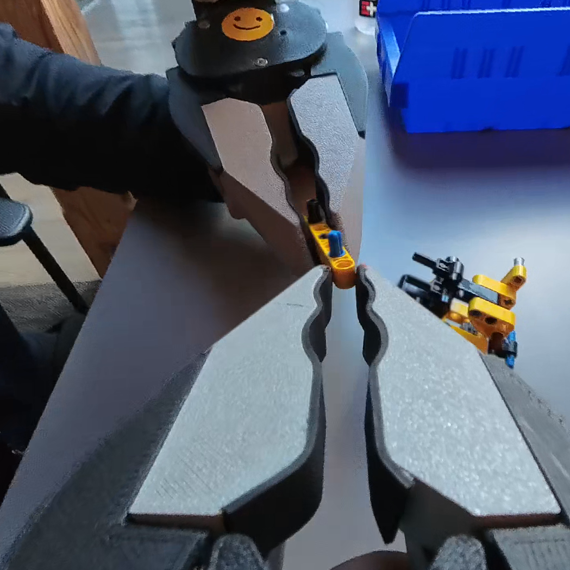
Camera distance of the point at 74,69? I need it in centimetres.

The depth is 36.4 cm.

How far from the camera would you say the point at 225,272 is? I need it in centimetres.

Maybe 30.8 cm.

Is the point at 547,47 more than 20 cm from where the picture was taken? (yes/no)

Yes.

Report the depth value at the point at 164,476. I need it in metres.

I'd say 0.071 m.

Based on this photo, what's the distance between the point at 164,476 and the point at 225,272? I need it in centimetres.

They're about 24.1 cm apart.

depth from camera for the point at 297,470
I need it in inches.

2.7 in or so.

